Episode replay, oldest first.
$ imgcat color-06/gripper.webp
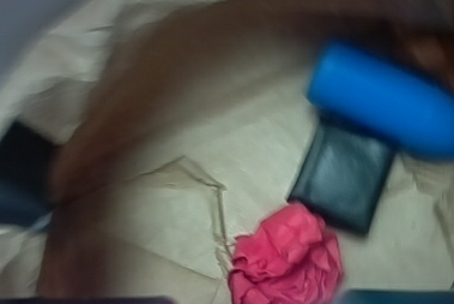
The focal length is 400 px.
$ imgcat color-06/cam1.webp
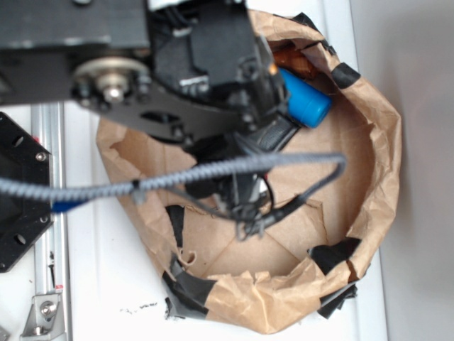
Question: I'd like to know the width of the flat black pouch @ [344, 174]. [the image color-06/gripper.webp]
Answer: Maybe 3.9 centimeters.

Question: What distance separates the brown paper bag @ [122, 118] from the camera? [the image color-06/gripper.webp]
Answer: Roughly 21.0 centimeters.

